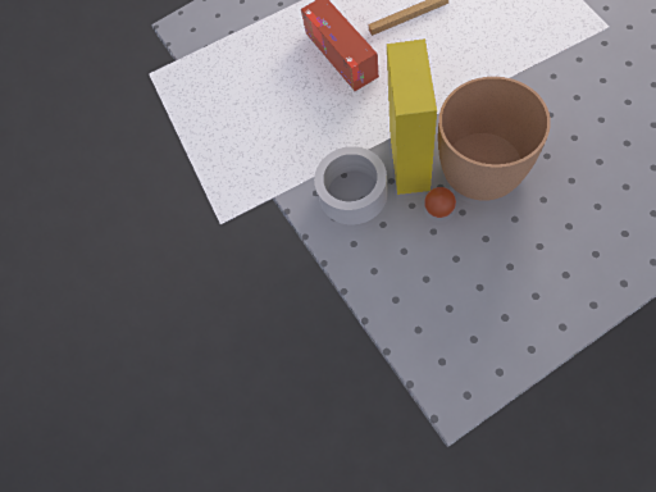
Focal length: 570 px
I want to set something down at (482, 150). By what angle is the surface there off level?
0 deg
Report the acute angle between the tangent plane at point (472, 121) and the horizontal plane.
80 deg
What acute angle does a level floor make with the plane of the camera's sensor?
24 deg
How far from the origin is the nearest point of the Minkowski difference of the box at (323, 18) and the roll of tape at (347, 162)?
13.1 centimetres
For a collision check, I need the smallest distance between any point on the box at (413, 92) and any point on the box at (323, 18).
9.8 centimetres
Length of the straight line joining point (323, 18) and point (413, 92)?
32.1 centimetres
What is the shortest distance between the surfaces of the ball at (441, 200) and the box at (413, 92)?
1.0 centimetres
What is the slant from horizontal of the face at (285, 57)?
0 deg
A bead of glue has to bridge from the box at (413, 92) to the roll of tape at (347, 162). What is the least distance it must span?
1.4 centimetres
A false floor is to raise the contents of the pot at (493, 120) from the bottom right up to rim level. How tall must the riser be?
11.1 centimetres
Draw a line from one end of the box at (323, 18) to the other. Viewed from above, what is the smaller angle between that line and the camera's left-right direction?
58 deg
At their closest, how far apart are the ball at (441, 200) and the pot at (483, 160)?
1.1 centimetres
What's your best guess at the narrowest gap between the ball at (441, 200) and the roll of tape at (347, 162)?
5.5 centimetres
